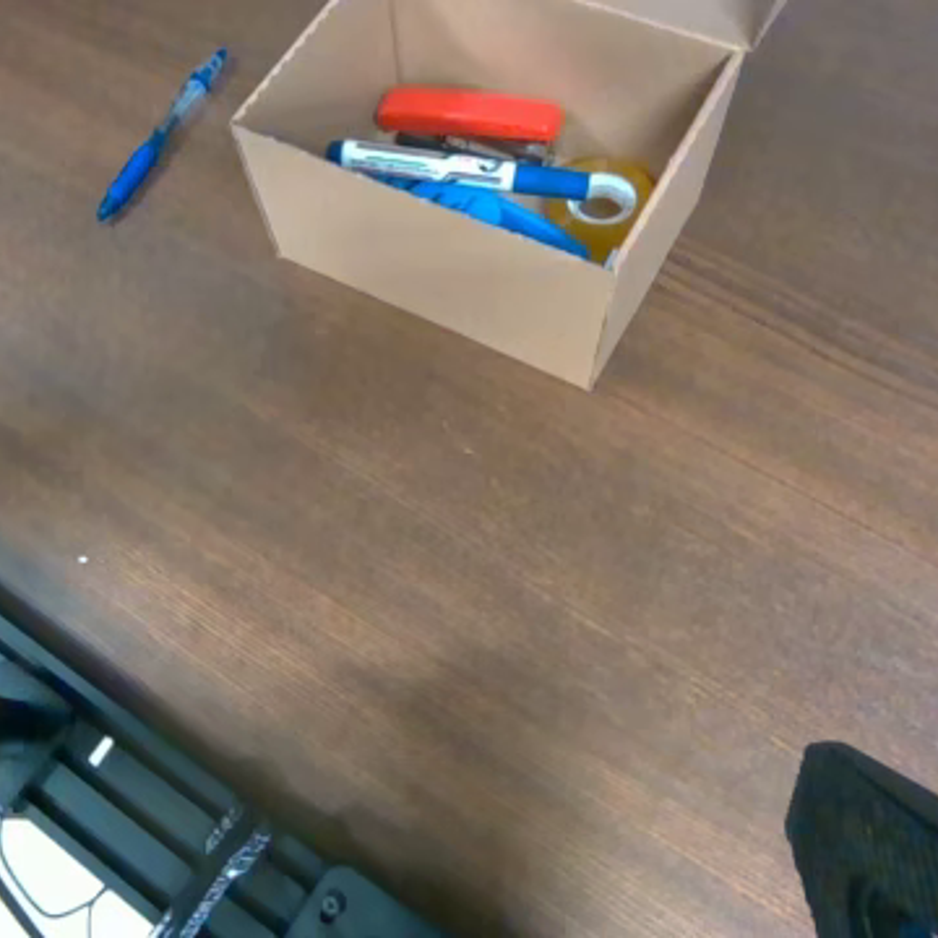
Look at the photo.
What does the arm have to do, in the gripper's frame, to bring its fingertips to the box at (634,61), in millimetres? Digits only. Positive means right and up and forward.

(114, 80, 378)

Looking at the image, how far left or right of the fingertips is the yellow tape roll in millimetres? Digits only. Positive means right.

92

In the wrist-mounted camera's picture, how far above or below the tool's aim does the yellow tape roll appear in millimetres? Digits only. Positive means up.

7

